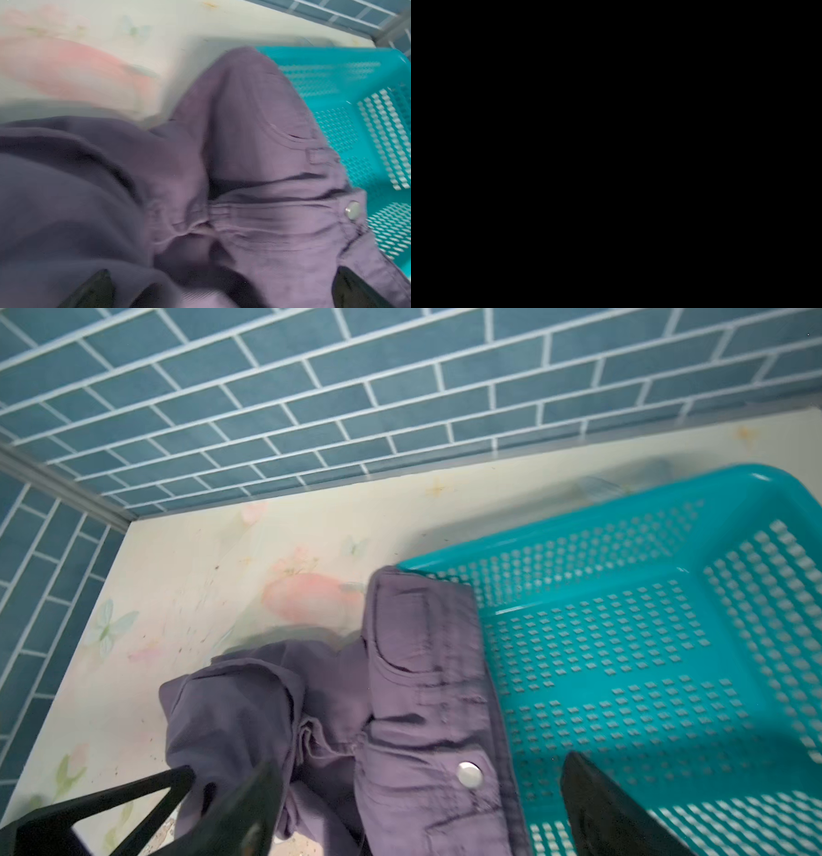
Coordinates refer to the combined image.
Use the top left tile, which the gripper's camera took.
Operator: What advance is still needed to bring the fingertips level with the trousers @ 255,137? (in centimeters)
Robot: 12.4 centimeters
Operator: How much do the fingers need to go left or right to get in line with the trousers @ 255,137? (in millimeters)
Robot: 32 millimeters to the right
